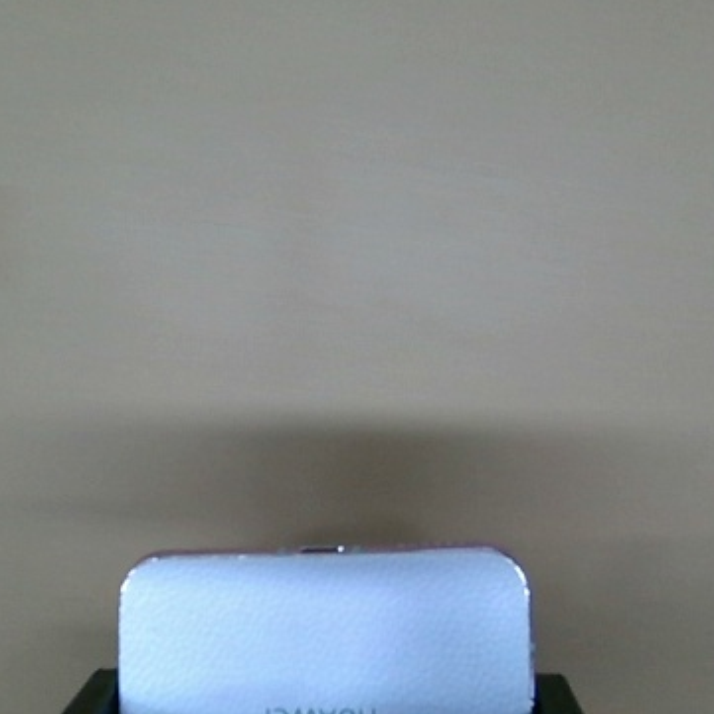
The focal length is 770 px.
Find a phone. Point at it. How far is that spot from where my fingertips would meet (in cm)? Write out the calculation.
Where the fingertips would meet: pixel (329, 698), depth ≈ 16.4 cm
Phone: pixel (329, 701), depth ≈ 13.2 cm
Ahead = object depth - fingertip depth = 13.2 - 16.4 = -3.2 cm
Right of the fingertips ≈ 0.2 cm
Down from the fingertips ≈ -1.2 cm
Straight-line distance = √(ahead² + right² + down²) = √((-3.2)² + 0.2² + (-1.2)²) = 3.4 cm
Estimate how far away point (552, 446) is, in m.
0.226
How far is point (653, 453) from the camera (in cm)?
22.7
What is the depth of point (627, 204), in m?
0.220
